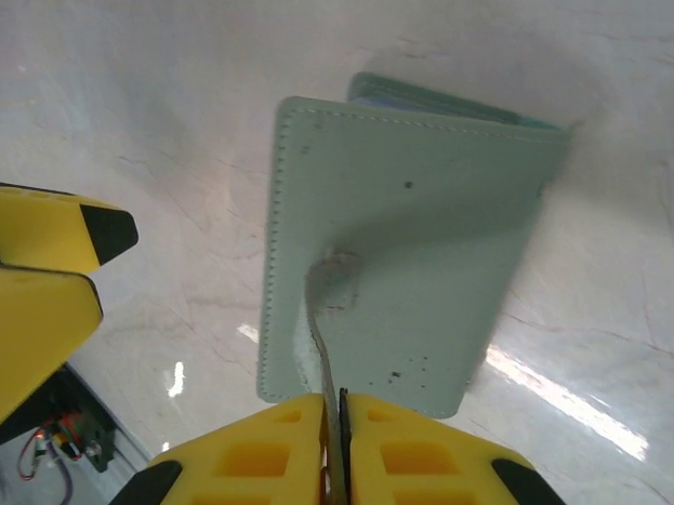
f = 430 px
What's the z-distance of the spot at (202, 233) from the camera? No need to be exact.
~0.23m.
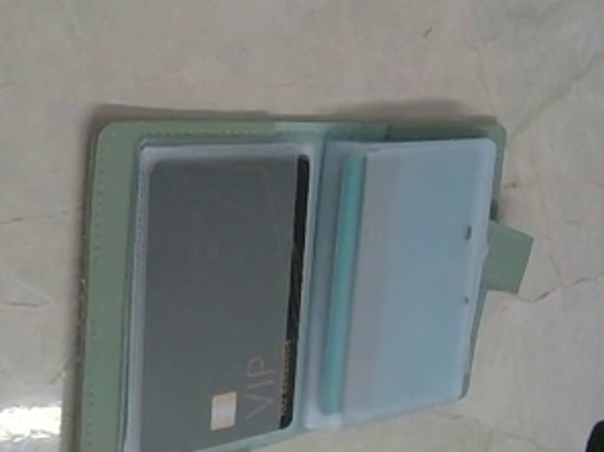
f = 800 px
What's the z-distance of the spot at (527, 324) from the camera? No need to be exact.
~0.34m.
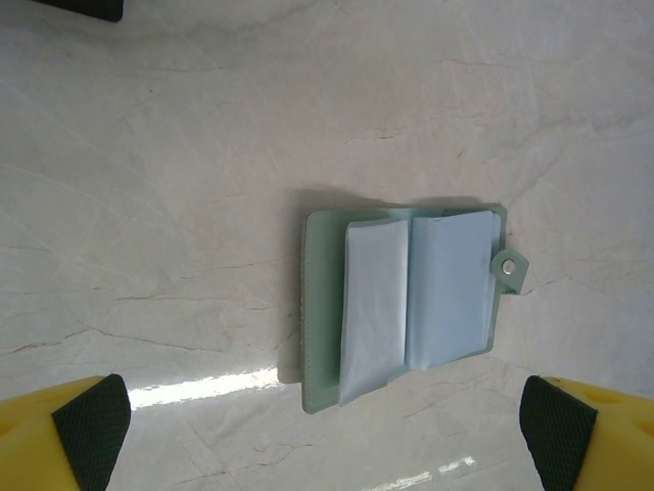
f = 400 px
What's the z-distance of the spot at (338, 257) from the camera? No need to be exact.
~0.21m.
